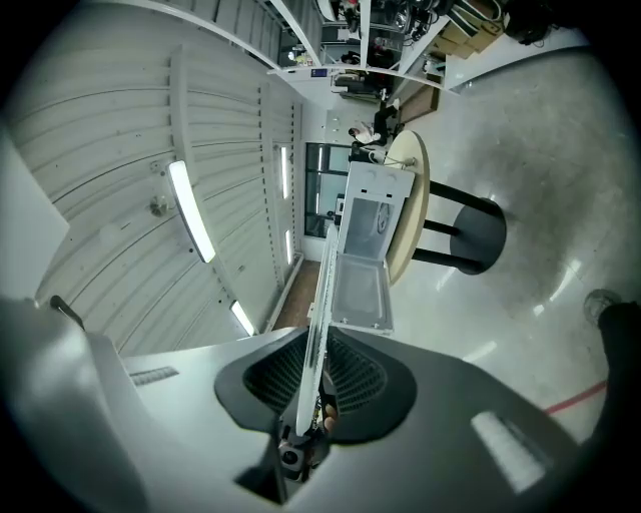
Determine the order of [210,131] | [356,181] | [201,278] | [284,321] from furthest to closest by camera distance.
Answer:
1. [284,321]
2. [201,278]
3. [210,131]
4. [356,181]

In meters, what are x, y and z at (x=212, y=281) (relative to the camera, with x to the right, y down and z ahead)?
(-1.930, 0.476, 2.406)

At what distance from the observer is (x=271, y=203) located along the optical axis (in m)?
3.86

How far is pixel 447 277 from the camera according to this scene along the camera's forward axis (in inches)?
48.74

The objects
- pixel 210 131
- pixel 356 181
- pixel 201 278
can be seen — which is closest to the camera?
pixel 356 181

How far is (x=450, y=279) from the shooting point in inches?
46.62

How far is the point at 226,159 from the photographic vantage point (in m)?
2.09

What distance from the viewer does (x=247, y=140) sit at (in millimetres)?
2405

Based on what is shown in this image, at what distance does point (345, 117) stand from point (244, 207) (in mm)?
3794

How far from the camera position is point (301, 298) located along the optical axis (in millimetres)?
5463

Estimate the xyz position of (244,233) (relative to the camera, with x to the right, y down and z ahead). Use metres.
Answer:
(-1.652, -0.470, 3.164)

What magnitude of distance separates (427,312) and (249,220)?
3.63 meters

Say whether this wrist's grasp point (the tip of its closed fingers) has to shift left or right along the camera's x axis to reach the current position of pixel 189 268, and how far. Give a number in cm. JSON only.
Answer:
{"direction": "left", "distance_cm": 193.9}

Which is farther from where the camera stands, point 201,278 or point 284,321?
point 284,321

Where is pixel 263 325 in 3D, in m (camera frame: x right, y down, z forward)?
(-1.796, 2.298, 4.527)

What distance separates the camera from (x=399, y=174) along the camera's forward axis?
1.638ft

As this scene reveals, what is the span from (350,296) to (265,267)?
426.4 centimetres

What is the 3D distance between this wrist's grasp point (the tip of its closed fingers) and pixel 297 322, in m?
5.21

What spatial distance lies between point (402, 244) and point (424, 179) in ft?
0.90

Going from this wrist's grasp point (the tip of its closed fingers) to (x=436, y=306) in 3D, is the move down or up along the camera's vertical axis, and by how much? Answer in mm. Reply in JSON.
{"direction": "down", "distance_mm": 487}

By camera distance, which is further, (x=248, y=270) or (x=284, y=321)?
(x=284, y=321)

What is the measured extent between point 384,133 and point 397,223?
382.1 cm

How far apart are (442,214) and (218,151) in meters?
3.24

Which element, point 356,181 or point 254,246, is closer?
point 356,181

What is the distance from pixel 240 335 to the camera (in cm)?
352.9

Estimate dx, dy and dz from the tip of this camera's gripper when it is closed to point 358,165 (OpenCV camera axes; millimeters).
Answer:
(158, -396, 416)

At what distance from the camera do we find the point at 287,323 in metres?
4.74
